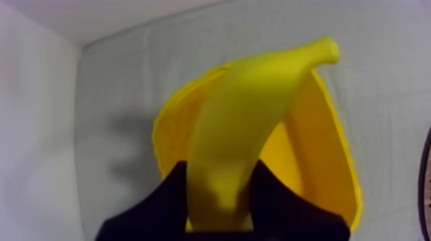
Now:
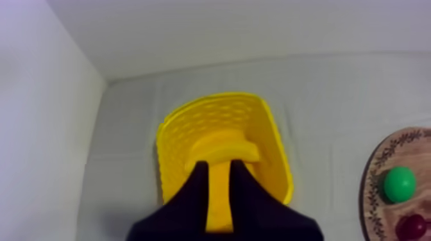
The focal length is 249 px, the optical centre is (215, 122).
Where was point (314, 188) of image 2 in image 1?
[371, 173]
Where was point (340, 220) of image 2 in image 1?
[398, 209]
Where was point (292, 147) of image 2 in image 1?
[342, 116]
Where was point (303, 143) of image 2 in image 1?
[356, 110]
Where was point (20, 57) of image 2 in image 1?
out of view
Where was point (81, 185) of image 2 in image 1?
[76, 190]
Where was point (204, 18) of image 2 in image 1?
out of view
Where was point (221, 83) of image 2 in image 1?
[233, 26]
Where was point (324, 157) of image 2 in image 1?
[382, 130]
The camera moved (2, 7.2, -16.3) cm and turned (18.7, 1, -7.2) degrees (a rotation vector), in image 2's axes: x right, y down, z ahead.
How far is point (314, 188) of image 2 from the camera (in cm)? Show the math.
In image 1: (371, 173)
Lens distortion: too large to triangulate
Estimated depth ~ 42.7 cm
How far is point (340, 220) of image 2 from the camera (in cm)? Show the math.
In image 1: (398, 209)
Lens distortion: too large to triangulate
Estimated depth ~ 38.7 cm
